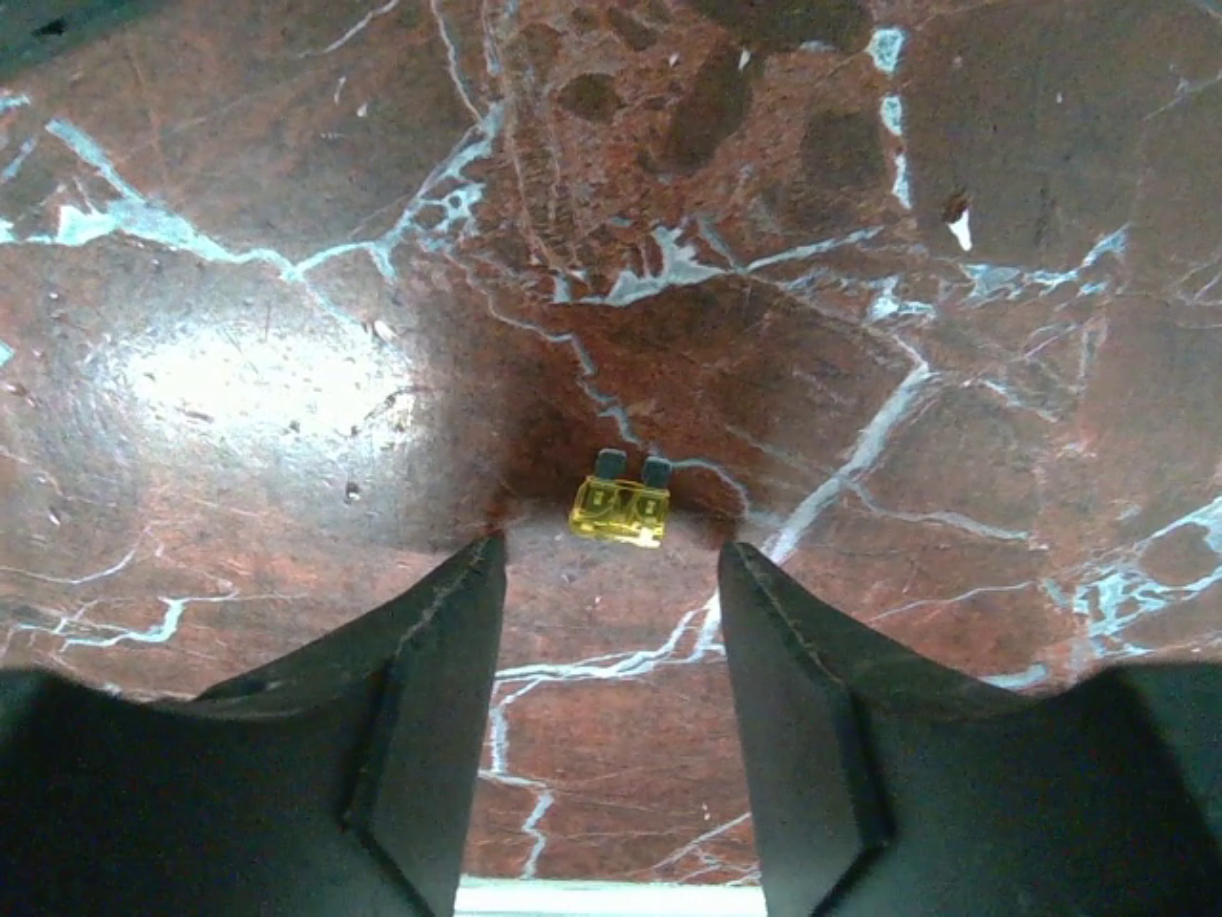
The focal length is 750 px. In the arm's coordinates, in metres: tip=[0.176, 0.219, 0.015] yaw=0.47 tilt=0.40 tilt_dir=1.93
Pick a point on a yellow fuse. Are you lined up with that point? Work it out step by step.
Yellow fuse: at (613, 511)
Where the gripper would land: (587, 543)
Error right in the picture ~ 0.005 m
Error up in the picture ~ 0.011 m
Picture right, in the arm's axes = (cos(yaw), sin(yaw)) = (cos(0.47), sin(0.47)) = (0.892, 0.453)
Picture up, in the arm's axes = (-sin(yaw), cos(yaw)) = (-0.453, 0.892)
Move = error right * picture right + error up * picture up = 0.005 * (0.892, 0.453) + 0.011 * (-0.453, 0.892) = (-0.001, 0.012) m
Target = tip + move = (0.176, 0.219) + (-0.001, 0.012) = (0.175, 0.231) m
Length of the move = sqrt((-0.001)**2 + 0.012**2) = 0.012 m
Lined up (within 0.02 m)? 0.012 < 0.02, so yes
